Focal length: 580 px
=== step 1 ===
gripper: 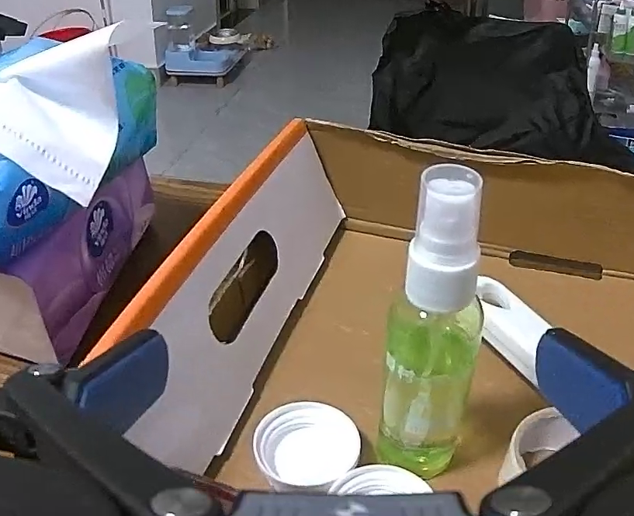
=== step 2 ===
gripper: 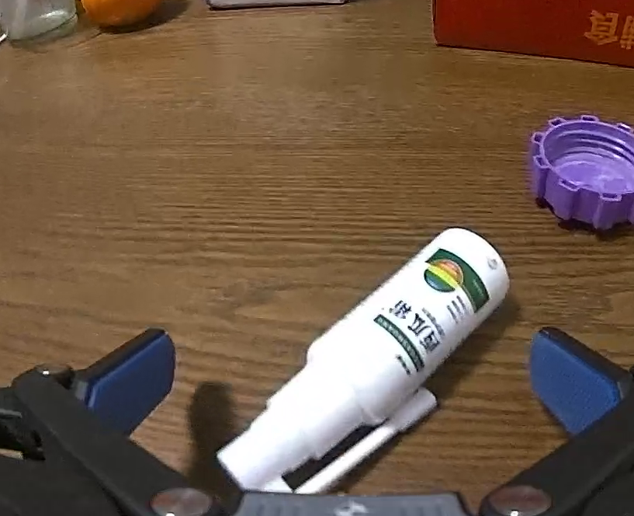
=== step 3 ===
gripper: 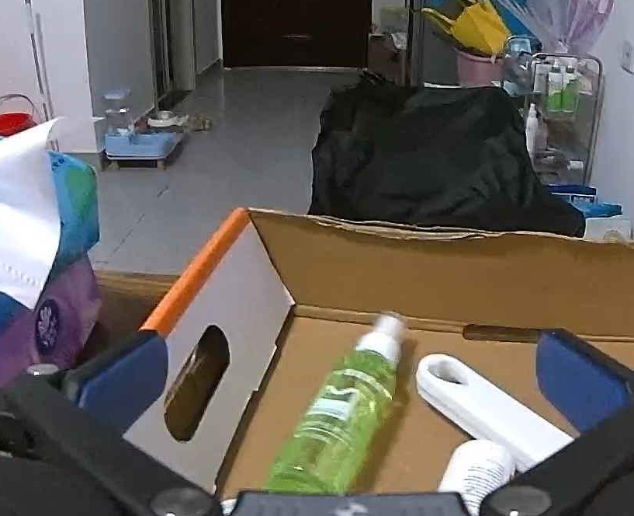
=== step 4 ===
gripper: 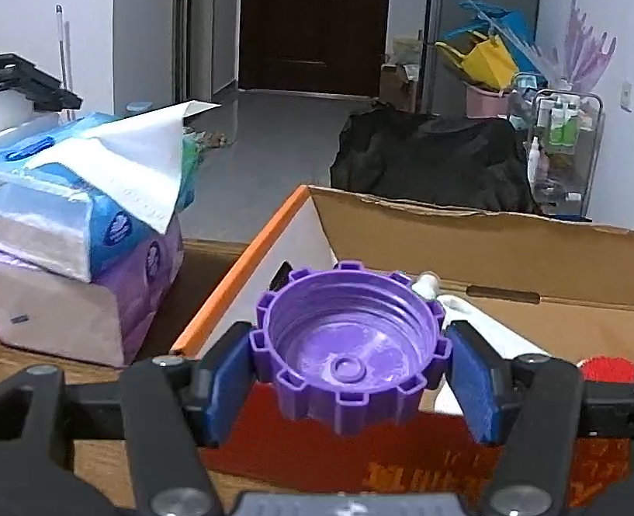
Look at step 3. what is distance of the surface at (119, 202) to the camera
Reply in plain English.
It's 2259 mm away.
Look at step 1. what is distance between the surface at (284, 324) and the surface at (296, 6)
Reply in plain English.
About 3816 mm, straight-line.
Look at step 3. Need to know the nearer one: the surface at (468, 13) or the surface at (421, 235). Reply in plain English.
The surface at (421, 235), by the look of it.
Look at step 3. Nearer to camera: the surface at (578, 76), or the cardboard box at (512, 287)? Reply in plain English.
The cardboard box at (512, 287) is closest.
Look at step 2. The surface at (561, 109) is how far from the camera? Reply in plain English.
It's roughly 259 mm from the lens.
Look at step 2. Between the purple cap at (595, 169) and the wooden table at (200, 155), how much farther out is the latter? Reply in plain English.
Approximately 51 mm.
